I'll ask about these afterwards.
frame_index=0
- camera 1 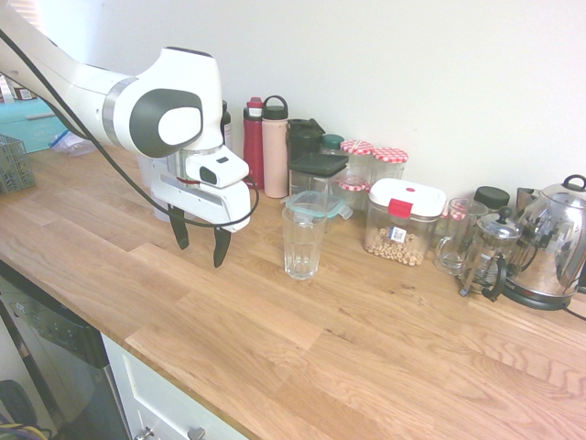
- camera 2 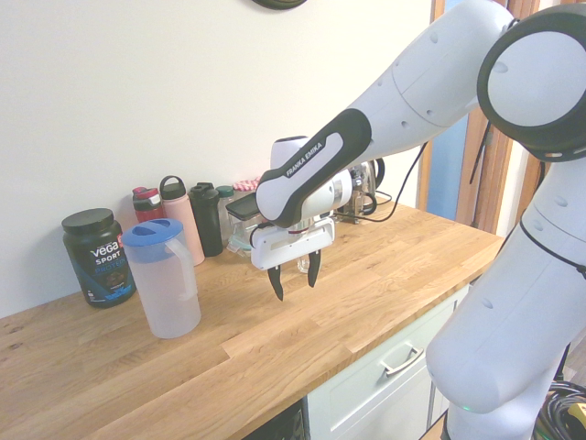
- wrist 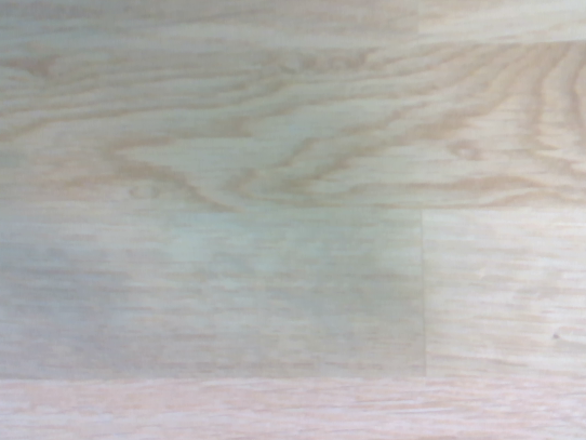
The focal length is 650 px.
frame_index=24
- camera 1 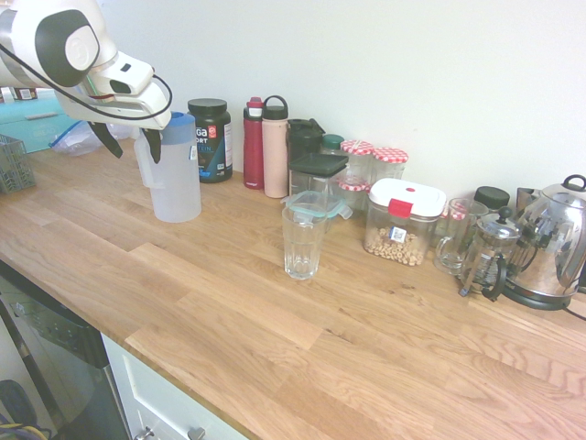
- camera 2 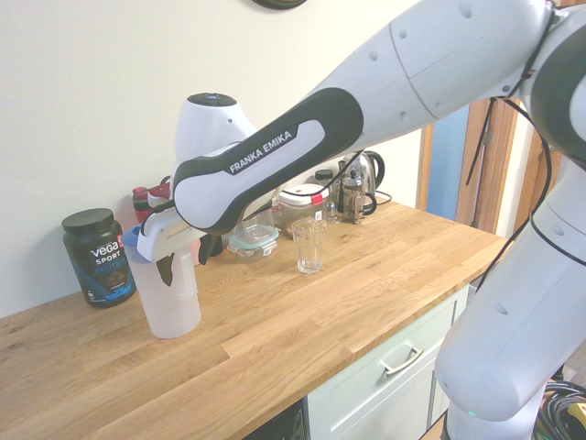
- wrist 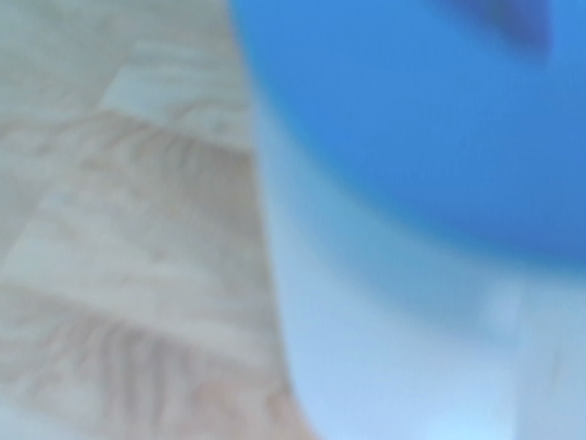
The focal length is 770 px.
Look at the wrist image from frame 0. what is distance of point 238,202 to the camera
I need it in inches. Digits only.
6.5

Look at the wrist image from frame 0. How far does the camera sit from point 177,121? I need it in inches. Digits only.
6.3

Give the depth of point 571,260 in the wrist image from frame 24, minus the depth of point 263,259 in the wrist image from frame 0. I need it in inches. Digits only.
-1.9

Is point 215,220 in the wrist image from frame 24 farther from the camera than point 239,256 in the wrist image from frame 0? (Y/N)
Y

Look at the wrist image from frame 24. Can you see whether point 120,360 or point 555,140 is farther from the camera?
point 120,360

